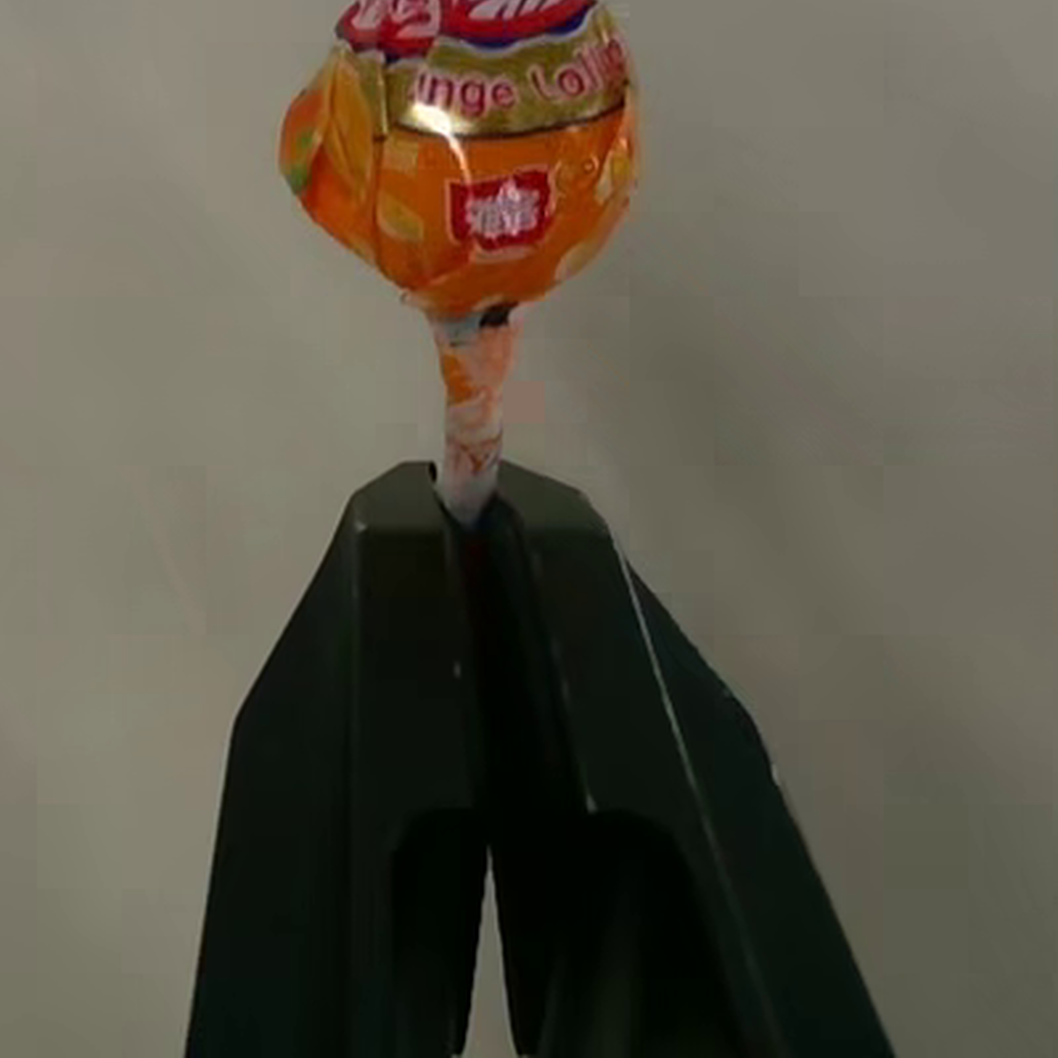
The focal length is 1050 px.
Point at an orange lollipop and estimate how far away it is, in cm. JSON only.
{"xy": [461, 133], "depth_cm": 8.0}
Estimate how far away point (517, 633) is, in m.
0.07
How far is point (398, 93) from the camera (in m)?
0.08
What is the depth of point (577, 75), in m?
0.08
